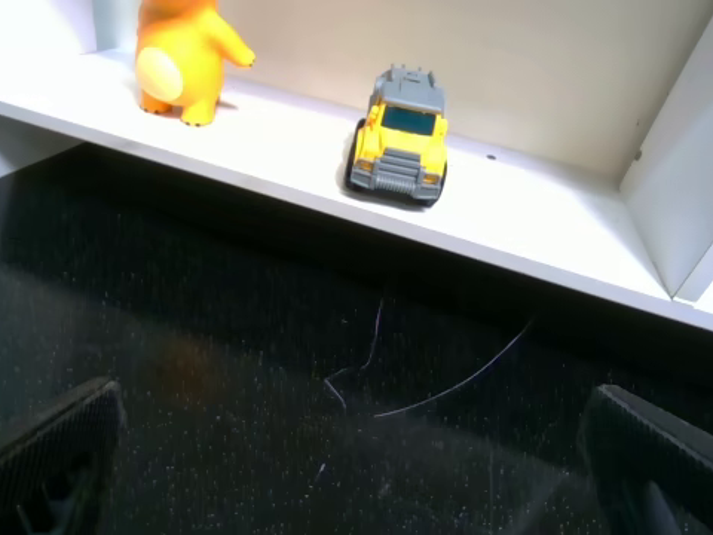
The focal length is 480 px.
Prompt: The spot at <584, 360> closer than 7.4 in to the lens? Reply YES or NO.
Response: NO

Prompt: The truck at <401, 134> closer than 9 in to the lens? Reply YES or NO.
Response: NO

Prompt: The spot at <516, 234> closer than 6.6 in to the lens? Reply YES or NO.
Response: NO

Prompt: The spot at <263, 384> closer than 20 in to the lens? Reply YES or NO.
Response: YES

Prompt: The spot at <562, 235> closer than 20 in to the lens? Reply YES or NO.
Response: YES

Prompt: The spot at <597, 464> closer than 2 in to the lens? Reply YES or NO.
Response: NO

